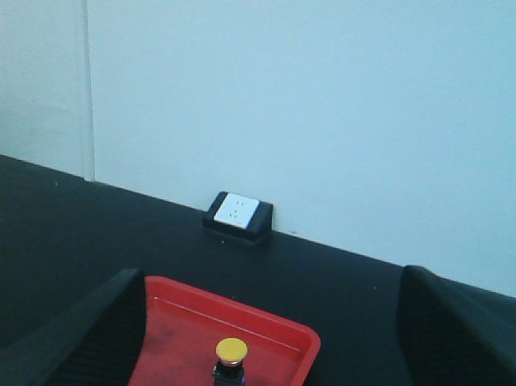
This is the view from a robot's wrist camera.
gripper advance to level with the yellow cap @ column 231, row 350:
32.1 centimetres
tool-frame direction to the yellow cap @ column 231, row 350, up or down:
Down
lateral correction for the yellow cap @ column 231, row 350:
Left
